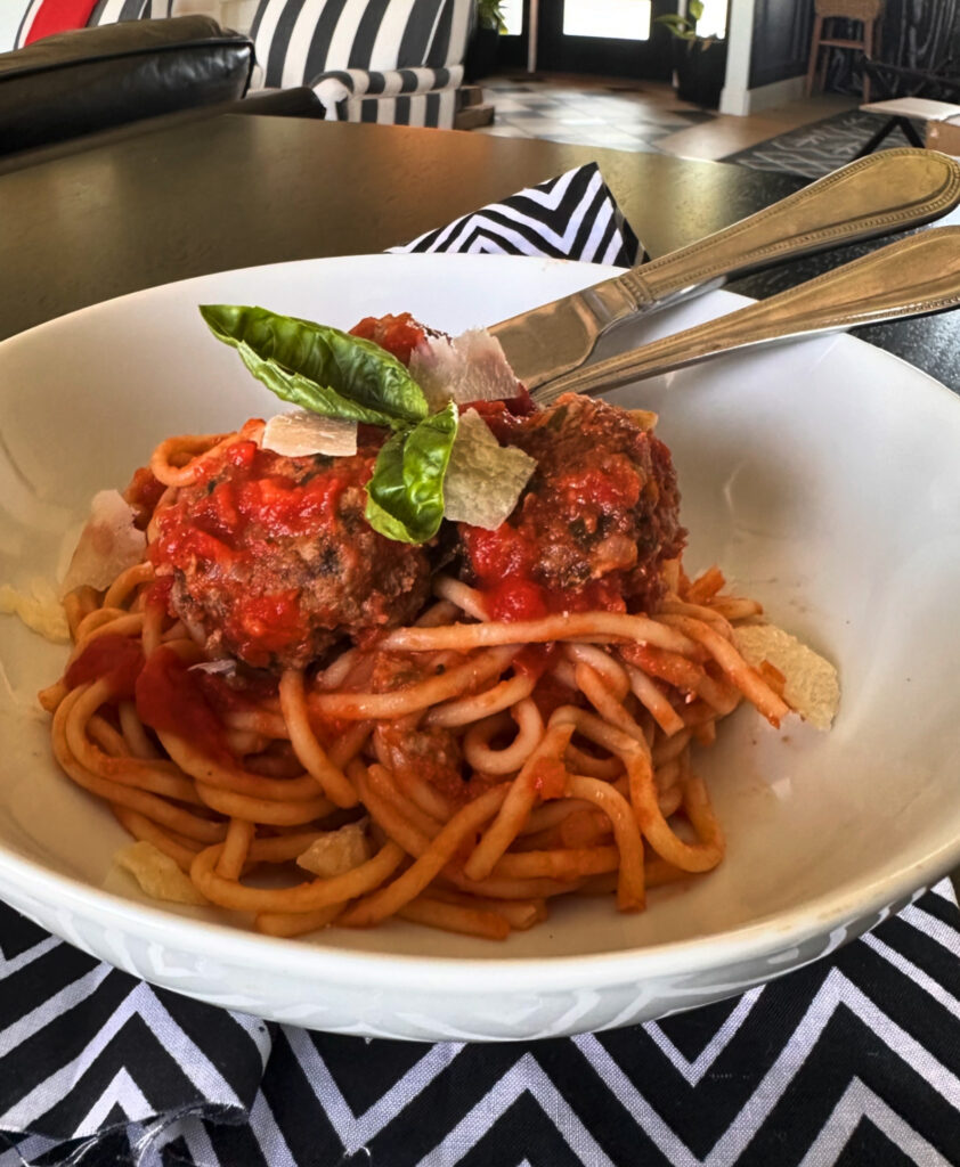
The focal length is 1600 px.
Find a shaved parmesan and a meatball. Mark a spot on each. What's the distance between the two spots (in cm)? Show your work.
Shaved parmesan: at (483, 475), depth: about 30.3 cm
Meatball: at (284, 555), depth: about 30.4 cm
Difference across the image: about 4.1 cm
Depth difference = 30.4 - 30.3 = 0.1 cm
Distance = sqrt(difference across the image^2 + depth difference^2) = sqrt(4.1^2 + 0.1^2) = 4.1 cm
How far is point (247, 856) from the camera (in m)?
0.305
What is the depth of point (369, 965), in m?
0.234
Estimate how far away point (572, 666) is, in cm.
33.5
